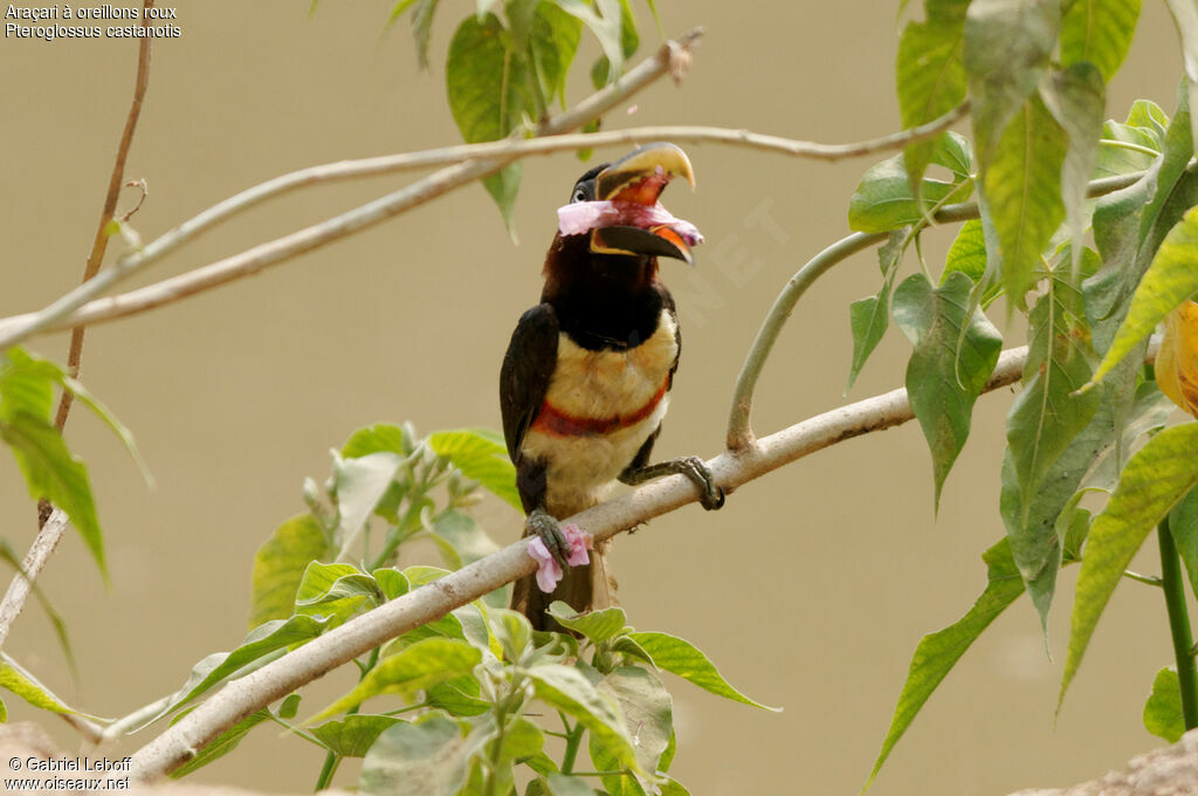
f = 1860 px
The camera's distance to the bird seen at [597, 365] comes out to 48 inches.
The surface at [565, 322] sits 49 inches from the camera.
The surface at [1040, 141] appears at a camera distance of 31 inches.
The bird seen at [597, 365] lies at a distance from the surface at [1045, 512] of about 16 inches.
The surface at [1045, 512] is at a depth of 35 inches.
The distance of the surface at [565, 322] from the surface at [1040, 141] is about 20 inches.
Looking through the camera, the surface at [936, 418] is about 36 inches away.
